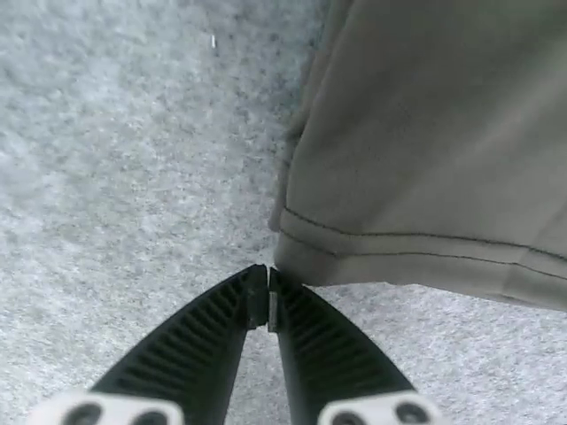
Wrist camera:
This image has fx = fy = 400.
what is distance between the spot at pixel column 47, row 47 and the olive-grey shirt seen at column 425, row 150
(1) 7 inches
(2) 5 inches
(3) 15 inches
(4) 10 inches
(2) 5 inches
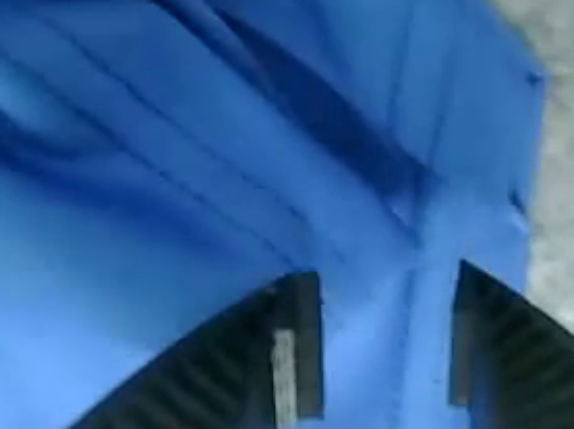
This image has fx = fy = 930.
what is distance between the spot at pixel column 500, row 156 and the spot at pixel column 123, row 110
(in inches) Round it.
2 inches.
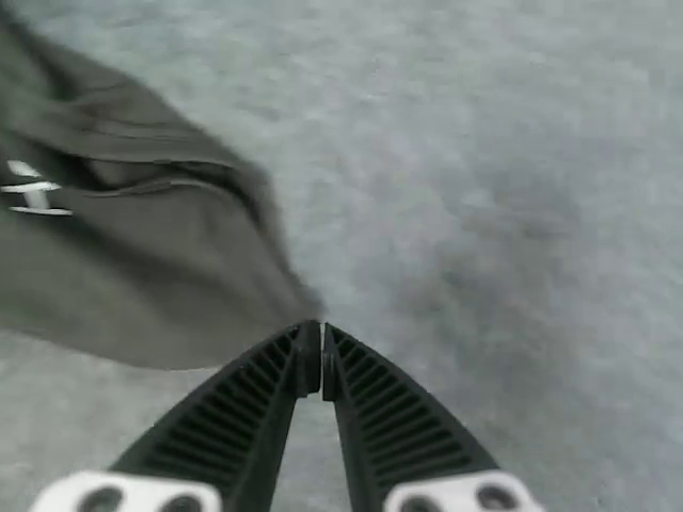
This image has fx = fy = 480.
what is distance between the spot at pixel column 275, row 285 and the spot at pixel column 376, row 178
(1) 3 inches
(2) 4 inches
(1) 3 inches
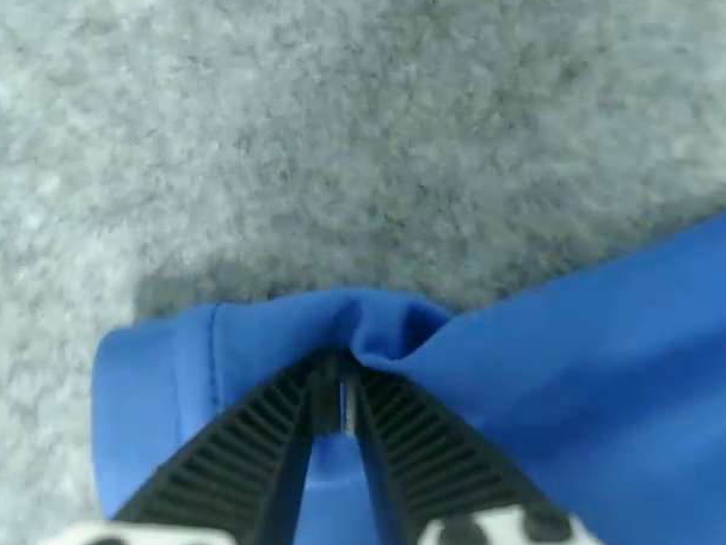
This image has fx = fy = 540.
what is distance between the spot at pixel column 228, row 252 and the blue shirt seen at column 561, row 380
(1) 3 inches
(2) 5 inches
(1) 3 inches
